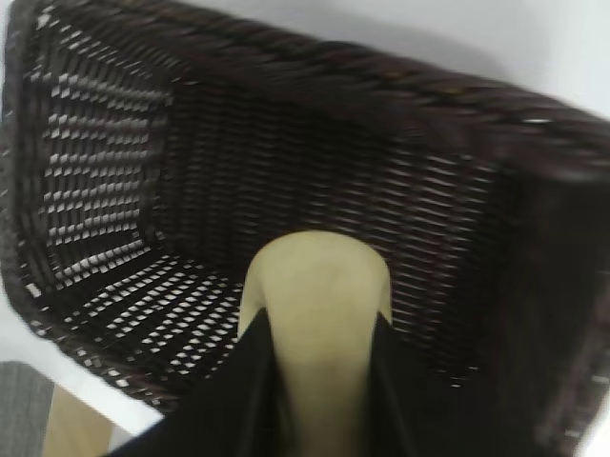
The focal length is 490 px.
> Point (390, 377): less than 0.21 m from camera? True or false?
true
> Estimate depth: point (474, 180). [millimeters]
Looks like 287 mm.
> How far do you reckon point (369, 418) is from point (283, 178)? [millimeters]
243 mm
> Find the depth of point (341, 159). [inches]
Roughly 12.2 in from the viewpoint.
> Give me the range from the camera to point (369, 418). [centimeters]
The depth is 9.5 cm.
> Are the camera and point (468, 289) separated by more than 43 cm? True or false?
false
